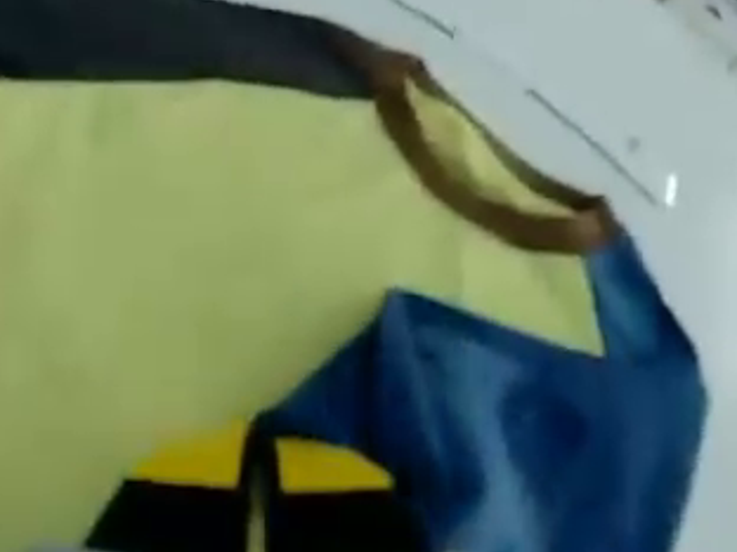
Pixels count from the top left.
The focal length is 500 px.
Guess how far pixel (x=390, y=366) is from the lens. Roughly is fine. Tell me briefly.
Seen from the camera, pixel (x=390, y=366) lies at a depth of 14 cm.
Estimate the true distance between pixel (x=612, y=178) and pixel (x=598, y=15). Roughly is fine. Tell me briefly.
The distance from pixel (x=612, y=178) to pixel (x=598, y=15) is 27 cm.
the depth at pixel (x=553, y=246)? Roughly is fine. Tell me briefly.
The z-distance from the camera to pixel (x=553, y=246) is 21 cm.
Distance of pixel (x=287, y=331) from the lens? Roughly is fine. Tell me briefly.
The z-distance from the camera to pixel (x=287, y=331) is 14 cm.
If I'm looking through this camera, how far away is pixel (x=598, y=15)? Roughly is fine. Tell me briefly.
The depth of pixel (x=598, y=15) is 42 cm.
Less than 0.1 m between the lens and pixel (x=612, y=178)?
No.
